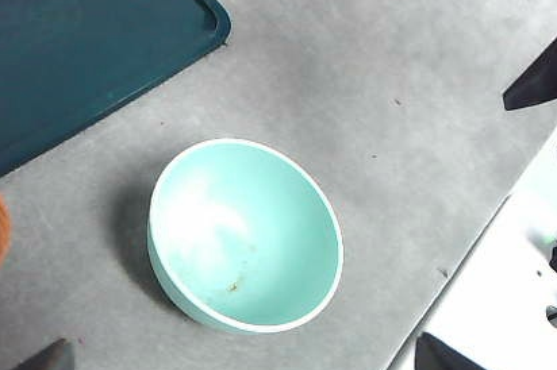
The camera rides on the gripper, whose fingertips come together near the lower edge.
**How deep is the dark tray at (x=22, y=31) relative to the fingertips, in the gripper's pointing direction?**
Estimated 31.8 cm.

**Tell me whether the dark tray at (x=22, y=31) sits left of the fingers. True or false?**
true

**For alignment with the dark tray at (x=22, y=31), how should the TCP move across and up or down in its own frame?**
Shift 15.0 cm left and 3.6 cm up.

